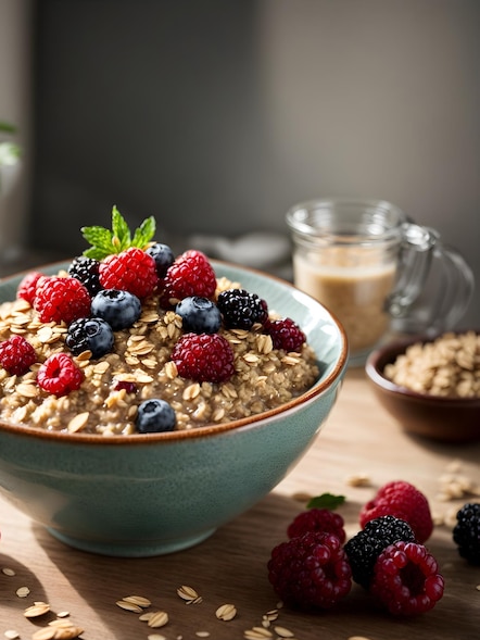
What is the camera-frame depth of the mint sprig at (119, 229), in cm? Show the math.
Opposite edges: (83, 237), (155, 220)
Physical span across the line of sight ≈ 2.8 cm
Span in pixels = √((155 − 83)² + (237 − 220)²) = 74 px
Focal length ≈ 1490 px
Depth = focal length × physical span / span in pixels = 1490 × 2.8 / 74 = 56.4 cm
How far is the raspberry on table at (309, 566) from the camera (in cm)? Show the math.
Opposite edges: (268, 571), (351, 571)
Physical span across the line of sight ≈ 2.9 cm
Span in pixels = 351 − 268 = 83 px
Depth = focal length × physical span / span in pixels = 1490 × 2.9 / 83 = 52.1 cm
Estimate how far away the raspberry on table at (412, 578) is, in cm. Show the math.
Opposite edges: (407, 542), (407, 615)
Physical span across the line of sight ≈ 2.5 cm
Span in pixels = 615 − 542 = 73 px
Depth = focal length × physical span / span in pixels = 1490 × 2.5 / 73 = 51.0 cm
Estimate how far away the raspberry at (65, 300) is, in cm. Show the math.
Opposite edges: (33, 300), (91, 300)
Physical span across the line of sight ≈ 2.1 cm
Span in pixels = 91 − 33 = 58 px
Depth = focal length × physical span / span in pixels = 1490 × 2.1 / 58 = 53.9 cm
